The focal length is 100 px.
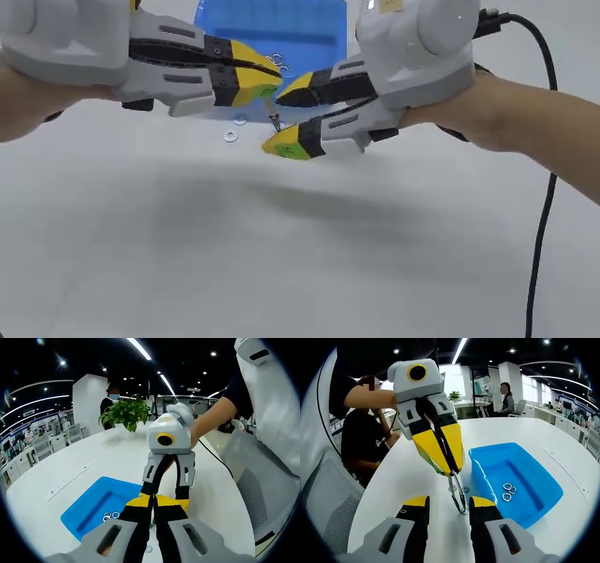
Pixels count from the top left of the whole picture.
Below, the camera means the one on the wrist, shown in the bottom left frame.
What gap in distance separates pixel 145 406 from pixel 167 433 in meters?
0.64

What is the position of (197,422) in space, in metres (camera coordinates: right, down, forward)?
(0.113, -0.072, 0.222)

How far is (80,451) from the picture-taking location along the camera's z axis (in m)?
0.56

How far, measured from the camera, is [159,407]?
5.35m

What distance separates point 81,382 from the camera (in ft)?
6.88

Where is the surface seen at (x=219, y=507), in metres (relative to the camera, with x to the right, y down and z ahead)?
(0.167, 0.138, 0.170)

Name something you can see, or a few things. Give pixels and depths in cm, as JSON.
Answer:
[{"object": "potted plant", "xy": [125, 413], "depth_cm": 63.3}]

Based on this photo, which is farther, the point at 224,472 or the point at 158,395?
the point at 158,395

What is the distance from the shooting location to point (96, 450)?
56.0 cm

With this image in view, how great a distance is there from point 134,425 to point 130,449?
0.683 feet

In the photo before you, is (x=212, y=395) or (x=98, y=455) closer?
(x=98, y=455)

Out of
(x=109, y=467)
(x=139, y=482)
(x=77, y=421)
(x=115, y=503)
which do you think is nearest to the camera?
(x=115, y=503)

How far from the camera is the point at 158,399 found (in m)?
5.18

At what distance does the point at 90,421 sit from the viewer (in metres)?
2.60

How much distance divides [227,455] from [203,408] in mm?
5802

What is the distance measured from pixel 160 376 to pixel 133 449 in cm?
448.8

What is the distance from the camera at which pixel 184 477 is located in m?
0.15

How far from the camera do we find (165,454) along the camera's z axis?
0.19 meters
